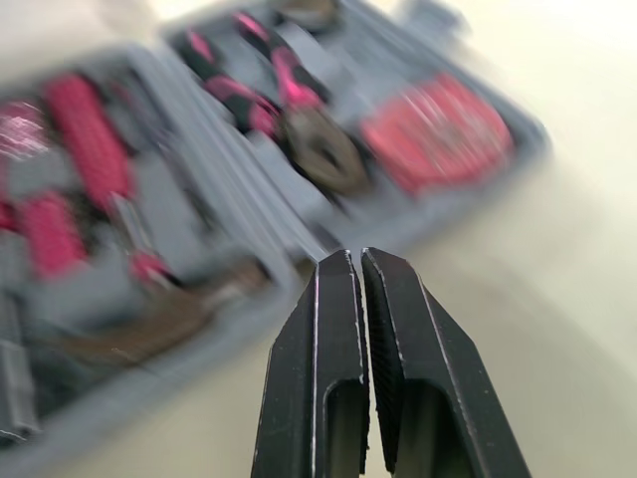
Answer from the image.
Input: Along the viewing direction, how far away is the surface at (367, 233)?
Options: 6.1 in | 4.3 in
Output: 6.1 in
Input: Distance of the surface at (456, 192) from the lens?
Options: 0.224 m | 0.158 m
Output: 0.158 m
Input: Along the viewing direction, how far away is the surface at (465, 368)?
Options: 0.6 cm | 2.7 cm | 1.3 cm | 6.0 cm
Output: 6.0 cm
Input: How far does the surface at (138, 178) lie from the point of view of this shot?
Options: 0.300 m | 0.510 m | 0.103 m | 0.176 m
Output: 0.176 m
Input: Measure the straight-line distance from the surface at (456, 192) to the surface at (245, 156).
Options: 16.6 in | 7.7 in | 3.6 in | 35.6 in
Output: 3.6 in
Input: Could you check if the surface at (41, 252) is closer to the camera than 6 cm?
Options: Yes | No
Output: No
